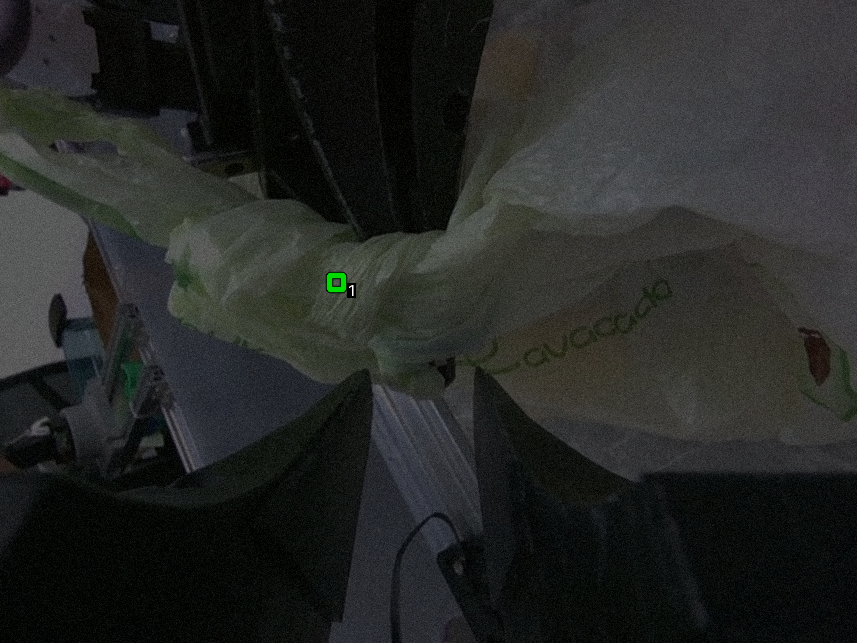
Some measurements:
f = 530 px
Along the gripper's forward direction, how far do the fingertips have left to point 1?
0.6 centimeters
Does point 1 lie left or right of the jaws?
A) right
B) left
B) left
